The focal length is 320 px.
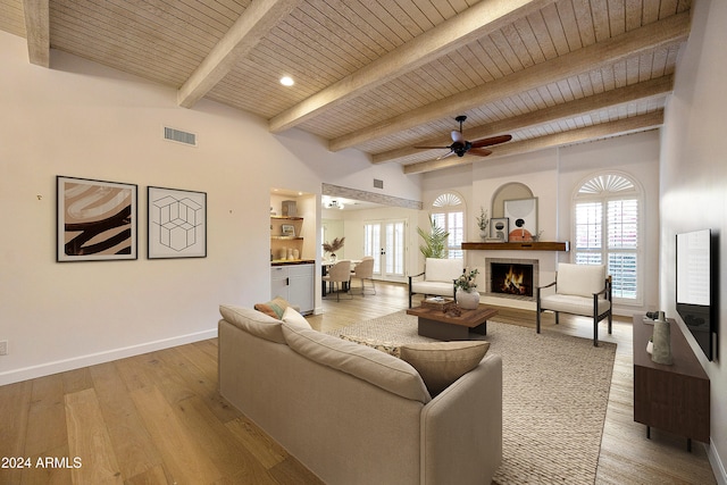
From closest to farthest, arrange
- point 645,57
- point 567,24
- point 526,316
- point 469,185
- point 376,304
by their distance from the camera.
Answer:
1. point 567,24
2. point 645,57
3. point 526,316
4. point 376,304
5. point 469,185

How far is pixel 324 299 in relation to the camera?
6914 mm

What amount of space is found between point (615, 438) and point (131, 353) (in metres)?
4.43

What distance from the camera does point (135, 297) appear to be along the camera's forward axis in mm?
3594

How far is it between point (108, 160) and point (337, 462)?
3715 mm

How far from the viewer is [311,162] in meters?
5.45

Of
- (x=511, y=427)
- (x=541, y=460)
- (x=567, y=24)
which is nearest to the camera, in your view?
(x=541, y=460)

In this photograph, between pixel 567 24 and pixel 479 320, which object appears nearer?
pixel 567 24

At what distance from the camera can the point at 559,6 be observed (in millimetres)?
2461

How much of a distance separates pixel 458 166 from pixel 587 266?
408 cm

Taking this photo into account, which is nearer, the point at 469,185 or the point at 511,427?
the point at 511,427

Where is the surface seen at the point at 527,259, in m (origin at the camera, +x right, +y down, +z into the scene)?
(3.19, 0.33, 6.21)

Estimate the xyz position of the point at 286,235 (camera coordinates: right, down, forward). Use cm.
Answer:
(-140, -12, 584)

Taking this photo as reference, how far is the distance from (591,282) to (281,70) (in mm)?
4752

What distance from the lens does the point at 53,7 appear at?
2529 mm

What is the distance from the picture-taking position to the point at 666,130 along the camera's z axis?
4.14m

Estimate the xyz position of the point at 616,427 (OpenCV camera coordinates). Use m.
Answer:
(1.76, 1.29, 2.22)

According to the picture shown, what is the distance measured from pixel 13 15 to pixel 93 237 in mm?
1979

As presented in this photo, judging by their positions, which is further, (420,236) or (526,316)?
(420,236)

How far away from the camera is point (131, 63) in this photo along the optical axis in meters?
3.35

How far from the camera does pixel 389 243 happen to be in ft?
32.4

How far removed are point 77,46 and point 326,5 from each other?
2.51 m

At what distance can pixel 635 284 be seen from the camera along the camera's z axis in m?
5.37
